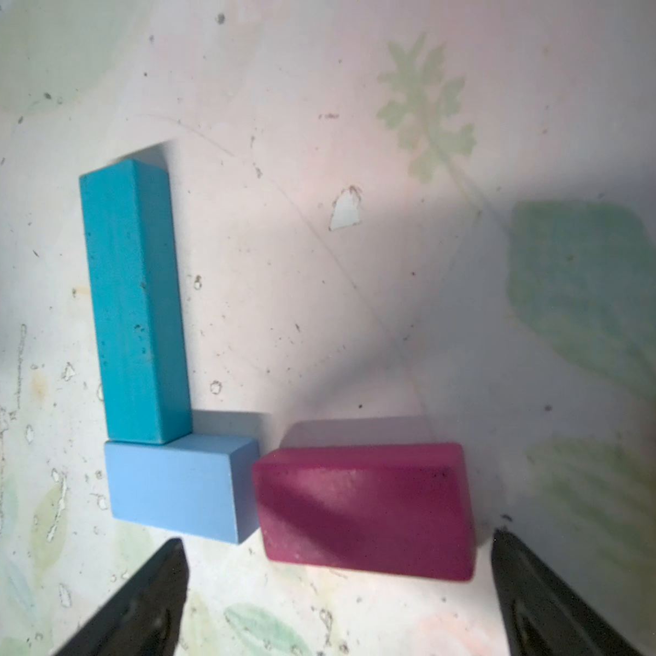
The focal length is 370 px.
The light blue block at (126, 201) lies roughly 0.118 m from the fingertips.
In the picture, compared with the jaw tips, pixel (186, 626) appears lower.
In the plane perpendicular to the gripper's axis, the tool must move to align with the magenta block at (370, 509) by 0.007 m to the right and 0.008 m up.
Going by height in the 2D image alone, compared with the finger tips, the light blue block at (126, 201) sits higher.
